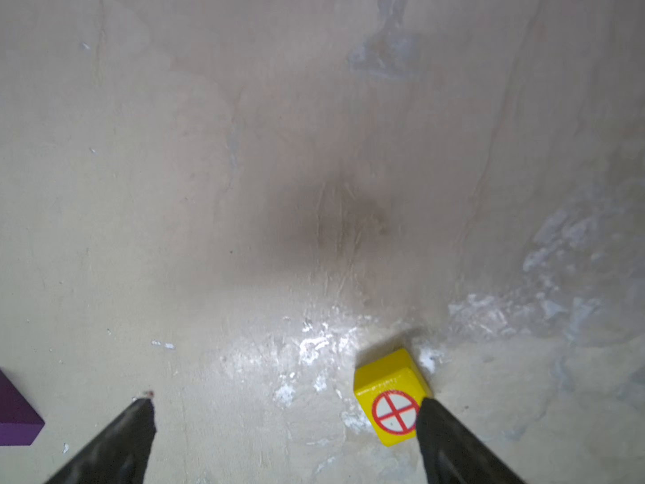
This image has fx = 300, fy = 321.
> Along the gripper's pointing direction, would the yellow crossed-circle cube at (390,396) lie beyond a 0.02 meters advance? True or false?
true
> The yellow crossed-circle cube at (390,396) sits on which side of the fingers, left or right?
right
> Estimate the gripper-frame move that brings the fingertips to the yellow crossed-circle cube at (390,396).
right: 0.048 meters, then down: 0.029 meters, then forward: 0.031 meters
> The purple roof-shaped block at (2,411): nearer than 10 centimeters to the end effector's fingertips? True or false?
false
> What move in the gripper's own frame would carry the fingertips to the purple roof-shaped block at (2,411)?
left: 0.200 meters, then down: 0.106 meters, then forward: 0.083 meters
